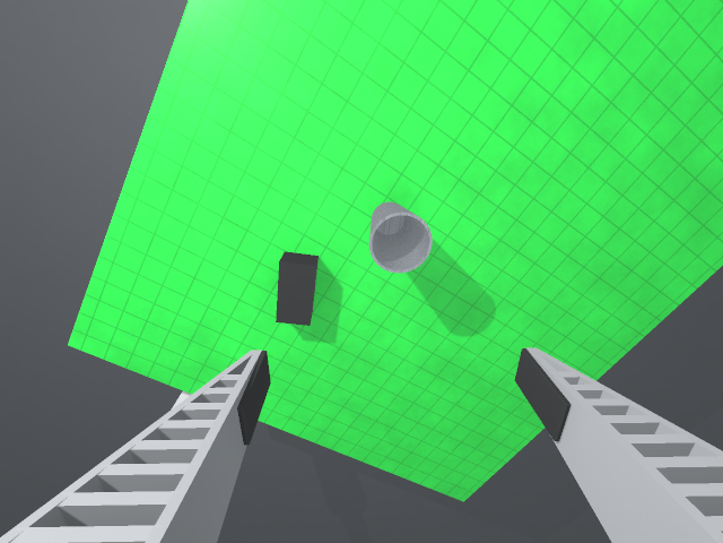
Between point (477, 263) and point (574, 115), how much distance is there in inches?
8.27

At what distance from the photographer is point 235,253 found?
0.44 meters

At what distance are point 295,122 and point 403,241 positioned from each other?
0.625ft

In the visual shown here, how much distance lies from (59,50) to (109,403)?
1.25 metres

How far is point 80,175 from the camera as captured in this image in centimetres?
100.4

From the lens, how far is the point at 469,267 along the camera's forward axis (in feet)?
1.53

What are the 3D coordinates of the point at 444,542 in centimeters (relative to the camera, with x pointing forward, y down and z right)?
(183.5, 151.7, 46.5)

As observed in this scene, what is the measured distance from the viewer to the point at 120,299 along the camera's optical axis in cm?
46.2

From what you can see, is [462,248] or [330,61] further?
[462,248]

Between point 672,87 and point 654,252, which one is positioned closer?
point 672,87

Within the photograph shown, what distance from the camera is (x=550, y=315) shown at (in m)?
0.50

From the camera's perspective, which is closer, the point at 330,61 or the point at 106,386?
the point at 330,61

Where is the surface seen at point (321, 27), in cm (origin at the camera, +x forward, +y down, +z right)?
(35.0, -26.0, -4.3)

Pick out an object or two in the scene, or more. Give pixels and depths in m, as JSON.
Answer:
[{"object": "block", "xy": [296, 287], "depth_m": 0.426}, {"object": "cup", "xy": [398, 239], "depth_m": 0.419}]

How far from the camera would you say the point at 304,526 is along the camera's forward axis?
1724mm

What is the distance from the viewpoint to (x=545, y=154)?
0.41 m

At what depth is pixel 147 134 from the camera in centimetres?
38.2

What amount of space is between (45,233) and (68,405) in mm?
749
